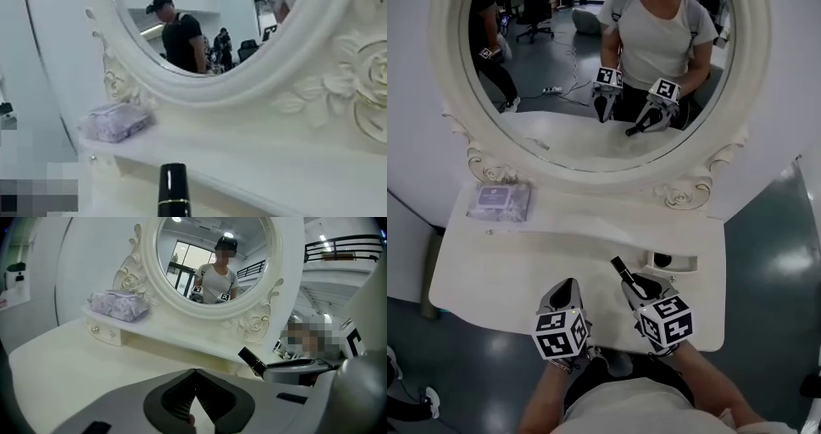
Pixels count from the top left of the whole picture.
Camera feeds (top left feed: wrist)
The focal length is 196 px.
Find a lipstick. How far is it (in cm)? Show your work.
Location: (173, 206)
Endpoints: (158, 211), (190, 211)
Size in the image = 190 - 158 = 32 px
Real size ≈ 2.0 cm
Depth = focal length × real size / size in the image = 196 × 2.0 / 32 = 12.2 cm
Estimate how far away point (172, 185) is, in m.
0.12
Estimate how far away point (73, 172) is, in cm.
51.6
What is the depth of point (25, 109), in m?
0.99
